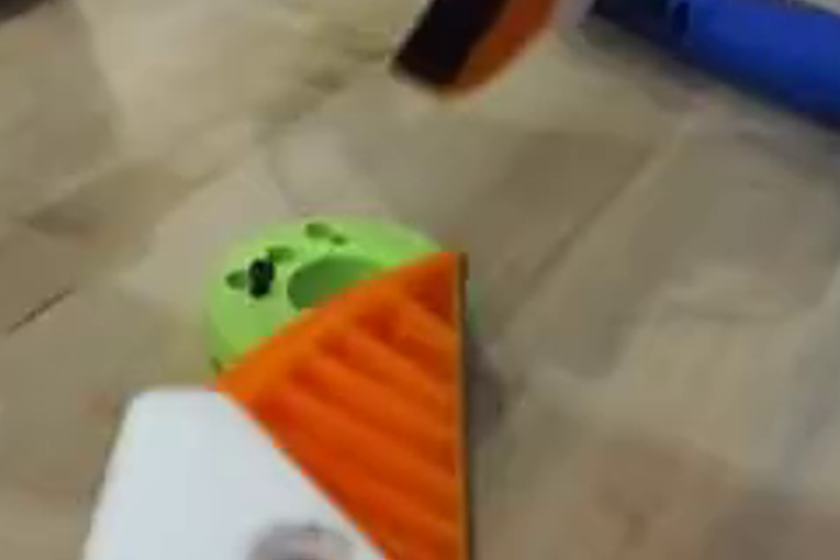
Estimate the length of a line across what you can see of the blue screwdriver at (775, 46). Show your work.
Real size ≈ 4.2 cm
Edges: (760, 91), (791, 2)
Apparent size = √((791 − 760)² + (91 − 2)²) = 94 px
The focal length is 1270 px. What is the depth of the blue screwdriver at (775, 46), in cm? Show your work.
Depth = focal length × real size ÷ apparent size = 1270 × 4.2 ÷ 94 = 56.7 cm
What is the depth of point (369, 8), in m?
0.640
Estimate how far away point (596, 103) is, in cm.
57.9
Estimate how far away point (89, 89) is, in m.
0.556
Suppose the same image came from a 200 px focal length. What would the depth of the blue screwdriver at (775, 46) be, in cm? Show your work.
Depth = focal length × real size ÷ apparent size = 200 × 4.2 ÷ 94 = 8.9 cm
